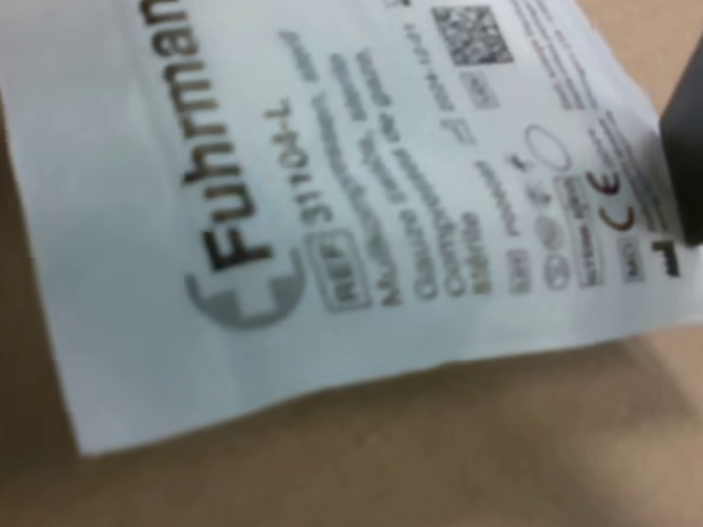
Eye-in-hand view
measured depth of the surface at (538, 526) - 11.6 cm
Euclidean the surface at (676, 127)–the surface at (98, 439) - 6.7 cm
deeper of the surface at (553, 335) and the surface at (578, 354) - The surface at (578, 354)
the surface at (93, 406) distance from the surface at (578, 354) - 7.2 cm
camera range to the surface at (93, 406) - 8.1 cm
